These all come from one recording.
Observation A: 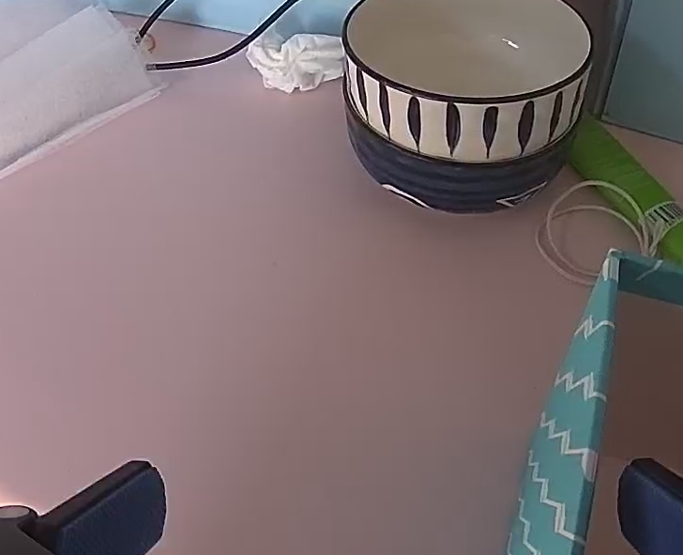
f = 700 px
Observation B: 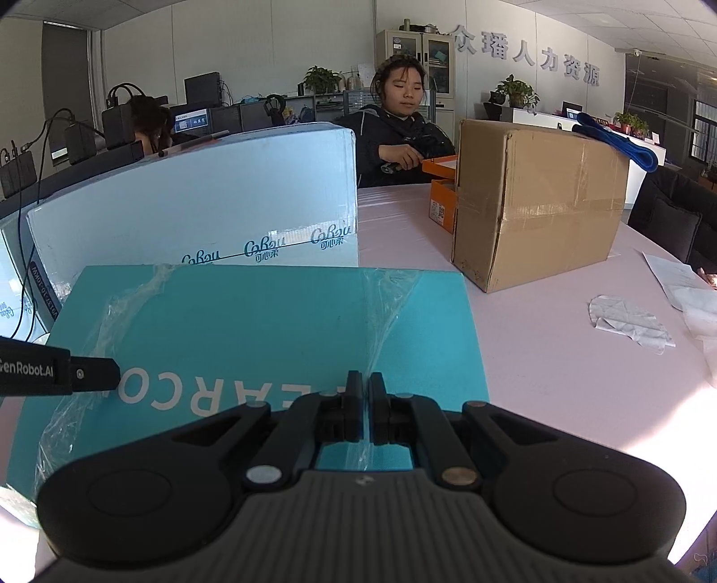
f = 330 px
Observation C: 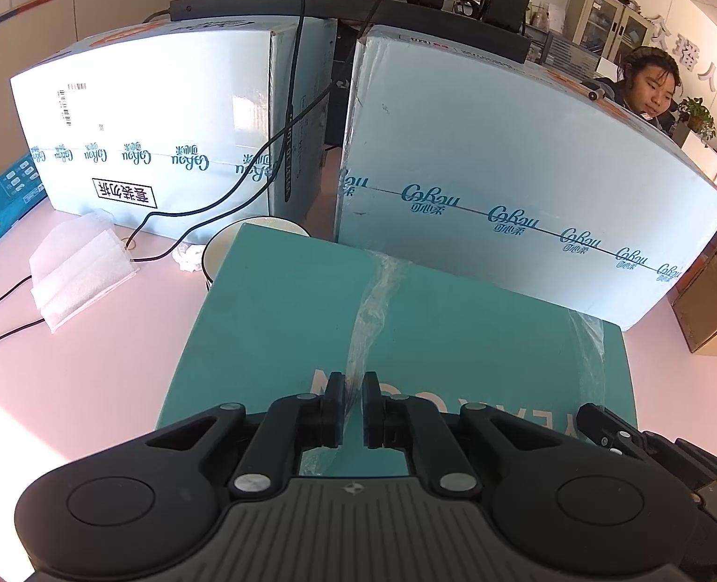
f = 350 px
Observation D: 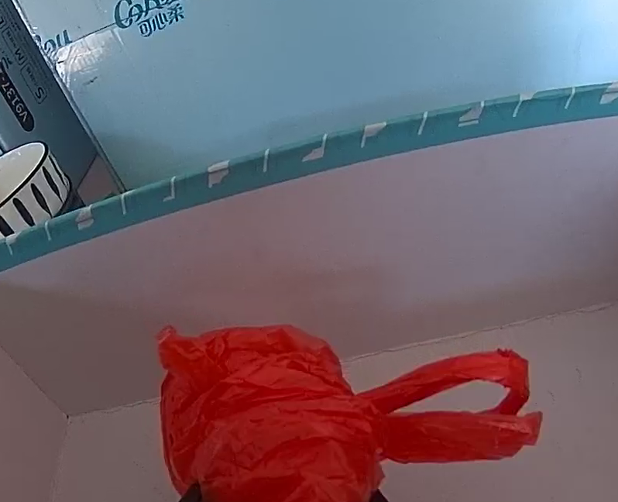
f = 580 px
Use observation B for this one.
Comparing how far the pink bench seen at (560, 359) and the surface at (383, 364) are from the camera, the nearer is the surface at (383, 364).
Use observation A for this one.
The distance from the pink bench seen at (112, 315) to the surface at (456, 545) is 17.0 cm.
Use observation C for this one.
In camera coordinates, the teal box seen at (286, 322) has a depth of 16.8 cm.
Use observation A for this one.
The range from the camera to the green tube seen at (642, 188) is 29.9 cm.
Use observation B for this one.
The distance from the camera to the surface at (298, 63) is 279.1 cm.
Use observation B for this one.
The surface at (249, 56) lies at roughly 264.7 cm from the camera.
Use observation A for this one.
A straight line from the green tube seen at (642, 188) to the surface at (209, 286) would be 19.9 cm long.
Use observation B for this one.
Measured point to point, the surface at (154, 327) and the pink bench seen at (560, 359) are 45.1 cm apart.
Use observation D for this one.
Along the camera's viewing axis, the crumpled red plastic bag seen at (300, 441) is 10.9 cm out.
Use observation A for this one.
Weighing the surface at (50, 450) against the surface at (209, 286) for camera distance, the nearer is the surface at (50, 450).
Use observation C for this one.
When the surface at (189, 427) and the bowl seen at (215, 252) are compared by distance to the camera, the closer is the surface at (189, 427).
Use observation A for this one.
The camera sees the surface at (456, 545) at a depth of 22.7 cm.
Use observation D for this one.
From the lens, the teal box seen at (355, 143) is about 18.0 cm away.
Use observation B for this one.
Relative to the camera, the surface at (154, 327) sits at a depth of 16.4 cm.
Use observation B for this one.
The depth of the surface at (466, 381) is 15.1 cm.
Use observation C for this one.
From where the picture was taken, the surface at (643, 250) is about 29.0 cm away.
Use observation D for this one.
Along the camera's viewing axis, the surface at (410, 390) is 12.9 cm out.
